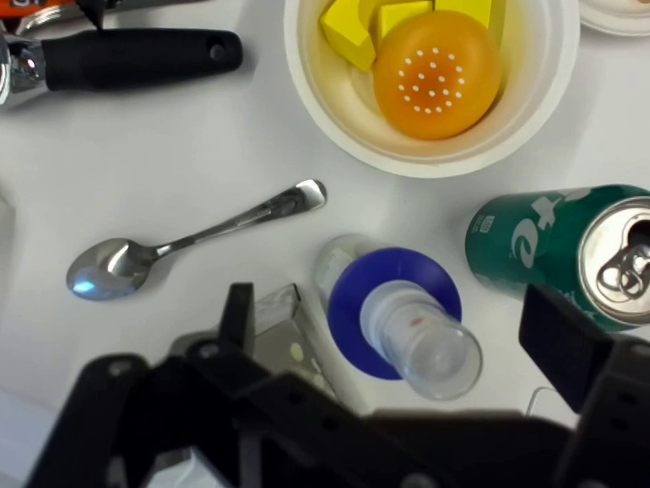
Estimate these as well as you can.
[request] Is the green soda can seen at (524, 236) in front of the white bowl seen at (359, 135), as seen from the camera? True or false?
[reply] true
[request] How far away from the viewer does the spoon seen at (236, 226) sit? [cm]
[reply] Roughly 31.7 cm.
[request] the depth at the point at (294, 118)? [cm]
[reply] Its depth is about 32.1 cm.
